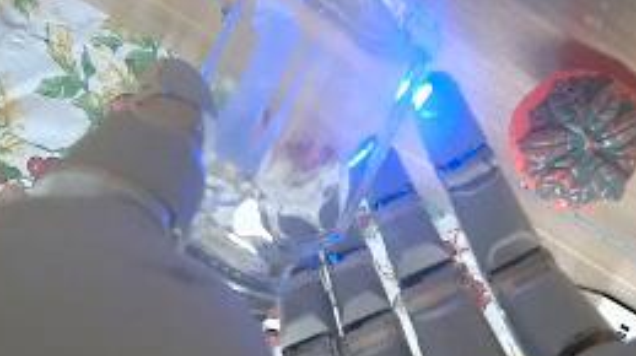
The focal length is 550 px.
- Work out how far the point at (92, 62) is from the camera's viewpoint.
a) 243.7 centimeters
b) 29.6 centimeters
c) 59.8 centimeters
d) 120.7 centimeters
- c) 59.8 centimeters
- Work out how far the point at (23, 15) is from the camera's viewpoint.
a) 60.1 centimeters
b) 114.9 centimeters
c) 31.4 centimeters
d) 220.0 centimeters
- a) 60.1 centimeters
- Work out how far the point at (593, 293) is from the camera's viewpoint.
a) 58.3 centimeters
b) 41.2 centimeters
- a) 58.3 centimeters
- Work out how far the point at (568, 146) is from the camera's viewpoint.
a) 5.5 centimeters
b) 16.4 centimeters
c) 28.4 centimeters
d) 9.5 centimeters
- b) 16.4 centimeters
